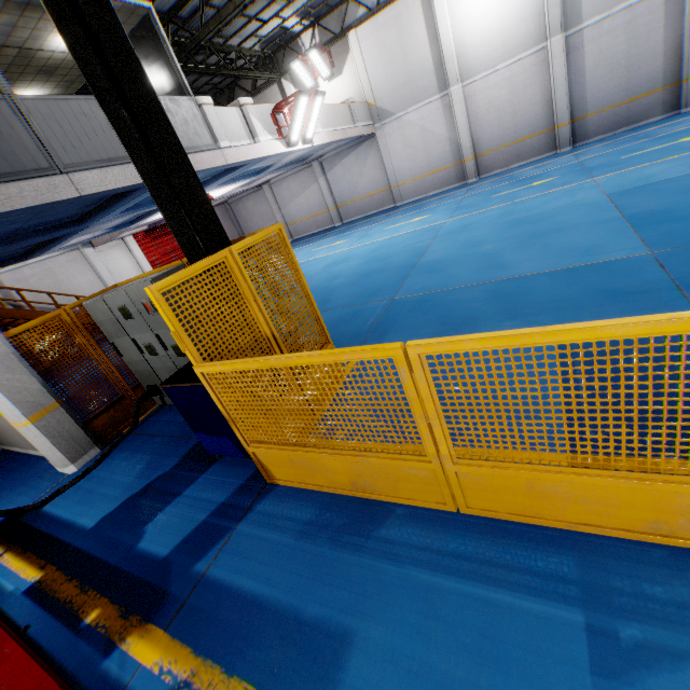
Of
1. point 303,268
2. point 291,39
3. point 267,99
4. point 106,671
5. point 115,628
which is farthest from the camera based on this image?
point 267,99

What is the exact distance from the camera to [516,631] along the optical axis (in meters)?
1.91

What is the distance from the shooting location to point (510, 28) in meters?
13.9

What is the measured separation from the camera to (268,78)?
57.7 feet

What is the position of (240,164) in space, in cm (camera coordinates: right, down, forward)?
(-305, -529, 1010)

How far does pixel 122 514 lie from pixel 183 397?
1725mm

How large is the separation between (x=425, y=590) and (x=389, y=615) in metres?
0.27

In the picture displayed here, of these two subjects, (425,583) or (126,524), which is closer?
(425,583)

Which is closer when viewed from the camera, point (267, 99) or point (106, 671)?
point (106, 671)

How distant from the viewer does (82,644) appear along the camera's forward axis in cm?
279

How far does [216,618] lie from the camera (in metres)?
2.58

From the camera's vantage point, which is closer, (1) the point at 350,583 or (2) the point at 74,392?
(1) the point at 350,583

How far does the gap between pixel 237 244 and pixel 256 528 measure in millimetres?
2794

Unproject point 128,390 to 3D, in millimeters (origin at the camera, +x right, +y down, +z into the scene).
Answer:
(-3963, 840, 6324)

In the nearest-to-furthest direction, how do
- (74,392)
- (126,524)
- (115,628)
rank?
(115,628), (126,524), (74,392)

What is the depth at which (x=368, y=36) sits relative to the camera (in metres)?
15.9

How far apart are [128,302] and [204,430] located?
257 cm

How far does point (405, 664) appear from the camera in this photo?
1953 mm

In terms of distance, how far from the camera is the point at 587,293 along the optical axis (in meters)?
4.60

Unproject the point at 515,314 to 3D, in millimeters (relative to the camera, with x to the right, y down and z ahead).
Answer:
(2378, -428, 4801)

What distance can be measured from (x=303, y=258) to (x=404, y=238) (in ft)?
18.3

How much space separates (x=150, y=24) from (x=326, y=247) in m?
9.62

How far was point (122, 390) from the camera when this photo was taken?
623cm
